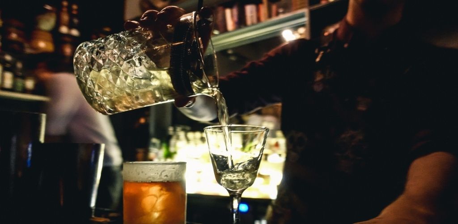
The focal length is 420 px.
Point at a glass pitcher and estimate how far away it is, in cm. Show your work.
Location: (146, 67)
Opposite edges: (77, 79), (214, 56)
Span in the image = √((214 − 77)² + (79 − 56)²) = 139 px
Real span ≈ 15.0 cm
Depth = focal length × real span / span in the image = 420 × 15.0 / 139 = 45.3 cm
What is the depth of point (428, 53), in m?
0.57
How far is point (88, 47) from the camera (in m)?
0.46
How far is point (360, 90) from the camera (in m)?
0.58
